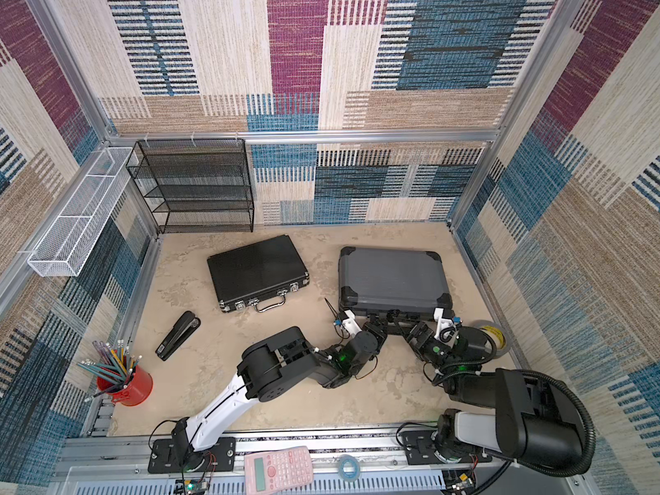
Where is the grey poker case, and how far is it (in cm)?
(409, 283), 93.8 cm
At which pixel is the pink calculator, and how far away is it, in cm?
(291, 470), 71.8 cm
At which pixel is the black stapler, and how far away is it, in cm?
(184, 328), 92.3 cm
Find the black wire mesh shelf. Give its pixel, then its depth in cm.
(187, 186), 111.3 cm
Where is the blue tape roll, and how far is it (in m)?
(348, 464), 0.739 m
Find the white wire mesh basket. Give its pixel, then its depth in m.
(65, 247), 0.721 m
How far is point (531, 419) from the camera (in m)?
0.448
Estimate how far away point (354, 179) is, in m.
1.116
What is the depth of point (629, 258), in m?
0.613
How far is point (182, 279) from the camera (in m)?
1.080
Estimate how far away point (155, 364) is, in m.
0.896
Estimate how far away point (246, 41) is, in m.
0.766
